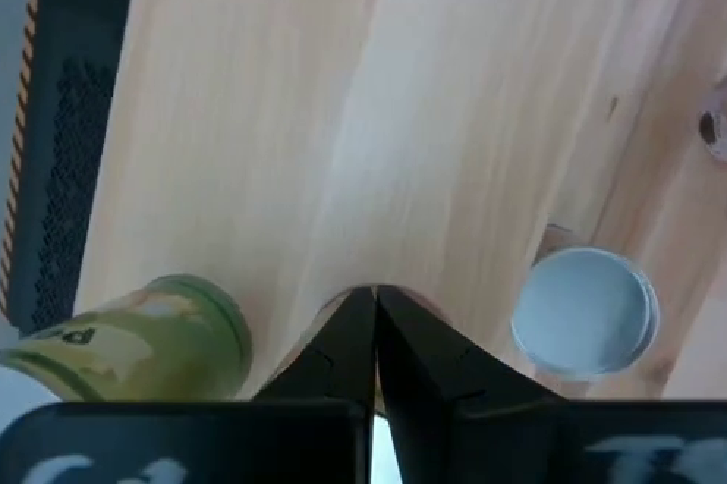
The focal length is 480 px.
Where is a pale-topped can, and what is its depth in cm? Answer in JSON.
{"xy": [587, 310], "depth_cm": 22.9}
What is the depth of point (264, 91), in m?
0.200
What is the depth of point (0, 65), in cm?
133.5
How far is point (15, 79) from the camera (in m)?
1.331
